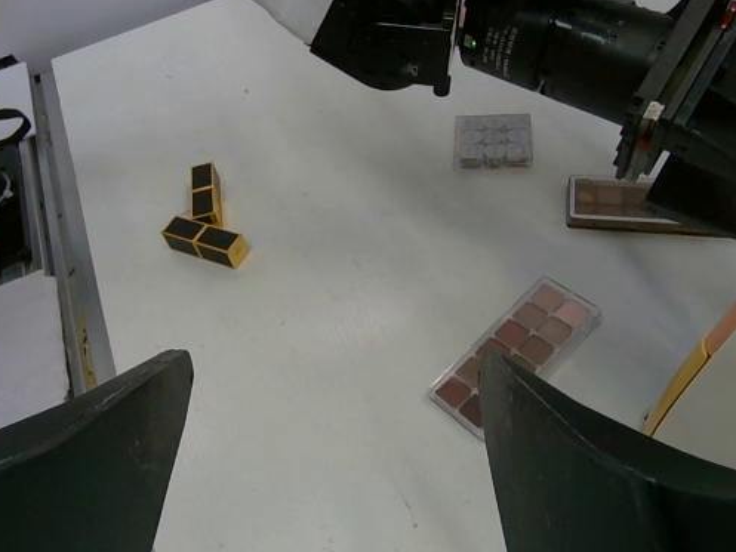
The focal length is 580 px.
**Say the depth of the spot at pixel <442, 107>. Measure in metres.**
It's 0.598 metres away.

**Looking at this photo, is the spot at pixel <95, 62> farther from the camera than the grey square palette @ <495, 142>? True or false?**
true

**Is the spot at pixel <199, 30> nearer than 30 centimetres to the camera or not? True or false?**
false

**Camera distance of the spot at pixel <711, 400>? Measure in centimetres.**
20.6 centimetres, roughly.

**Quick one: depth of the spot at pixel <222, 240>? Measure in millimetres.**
Roughly 489 millimetres from the viewpoint.

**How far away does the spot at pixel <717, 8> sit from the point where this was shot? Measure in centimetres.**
Depth: 26.8 centimetres.

